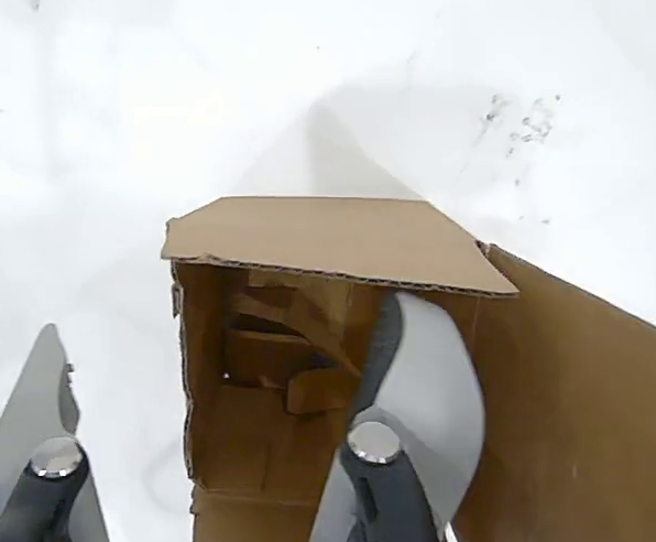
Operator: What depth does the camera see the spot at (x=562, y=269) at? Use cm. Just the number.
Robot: 22.2
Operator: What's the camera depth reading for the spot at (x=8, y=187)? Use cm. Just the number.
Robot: 20.9
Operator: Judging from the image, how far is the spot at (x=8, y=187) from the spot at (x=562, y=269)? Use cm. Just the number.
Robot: 22.9
